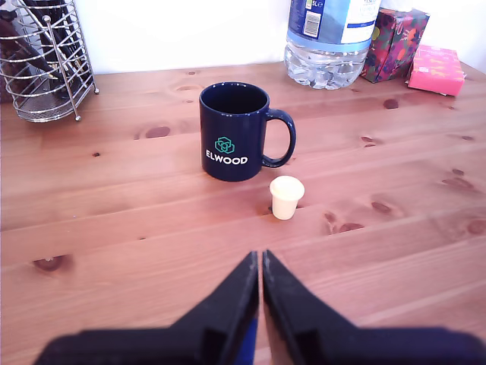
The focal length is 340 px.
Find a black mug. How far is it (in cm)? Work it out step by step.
Location: (225, 153)
Opposite edges: (246, 84), (250, 177)
Size in the image = sqrt((250 - 246)^2 + (177 - 84)^2) = 93 px
Physical size ≈ 11.6 cm
Depth = focal length * physical size / size in the image = 340 * 11.6 / 93 = 42.4 cm
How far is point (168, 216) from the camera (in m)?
0.381
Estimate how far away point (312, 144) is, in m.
0.505
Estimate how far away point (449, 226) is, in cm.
39.4
